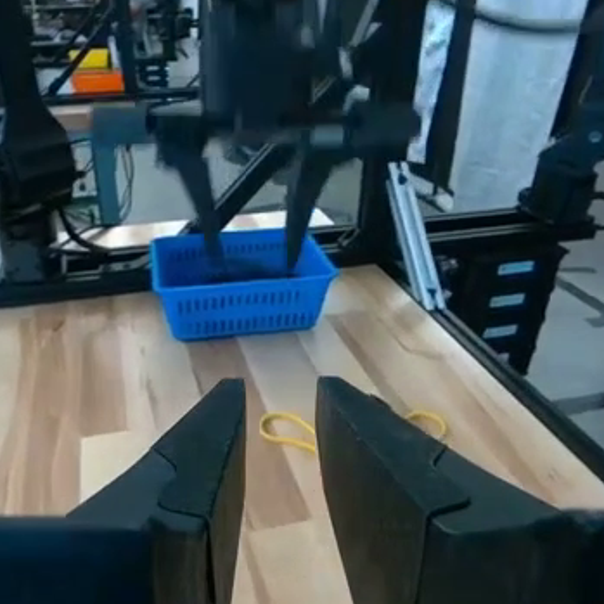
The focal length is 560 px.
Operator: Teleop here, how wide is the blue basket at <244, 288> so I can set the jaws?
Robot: 14.9 centimetres
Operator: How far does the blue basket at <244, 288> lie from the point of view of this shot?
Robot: The depth is 45.8 centimetres.
